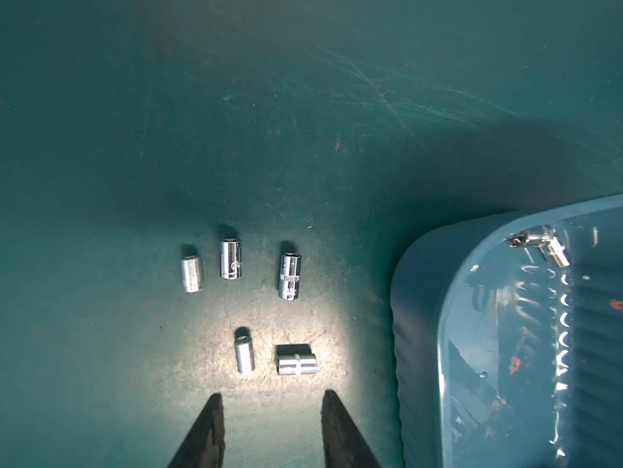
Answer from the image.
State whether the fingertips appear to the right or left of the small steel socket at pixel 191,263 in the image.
right
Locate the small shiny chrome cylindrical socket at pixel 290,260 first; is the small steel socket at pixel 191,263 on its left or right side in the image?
left
